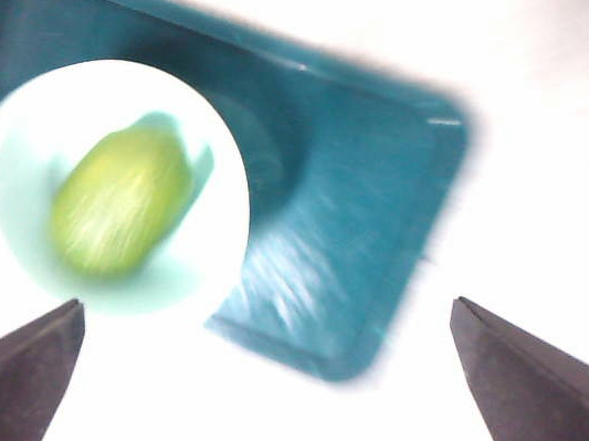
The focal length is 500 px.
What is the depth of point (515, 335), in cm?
9.9
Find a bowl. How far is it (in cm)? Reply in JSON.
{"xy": [16, 161], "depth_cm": 22.5}
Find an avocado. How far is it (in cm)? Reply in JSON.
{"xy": [122, 199], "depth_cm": 21.2}
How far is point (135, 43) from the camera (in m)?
0.254
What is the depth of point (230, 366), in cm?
27.9
